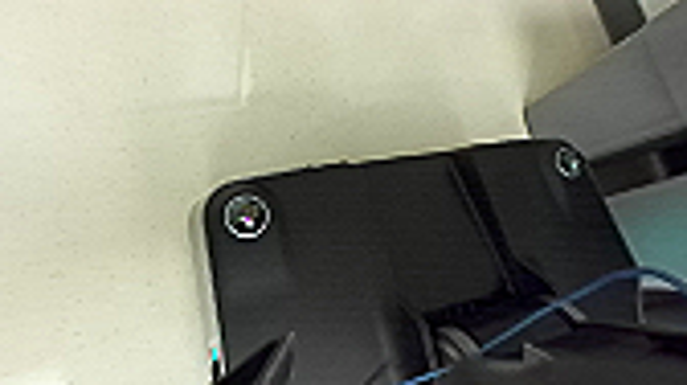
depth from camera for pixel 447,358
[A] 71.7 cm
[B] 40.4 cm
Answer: B
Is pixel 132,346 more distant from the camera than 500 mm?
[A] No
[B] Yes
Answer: B
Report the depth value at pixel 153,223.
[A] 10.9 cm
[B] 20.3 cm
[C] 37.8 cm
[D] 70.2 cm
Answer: D
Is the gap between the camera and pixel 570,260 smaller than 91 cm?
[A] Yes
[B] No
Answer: A
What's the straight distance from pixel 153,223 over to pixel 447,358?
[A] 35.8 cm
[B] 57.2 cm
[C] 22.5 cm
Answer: B
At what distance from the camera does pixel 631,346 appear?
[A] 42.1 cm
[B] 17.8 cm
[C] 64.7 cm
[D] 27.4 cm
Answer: D
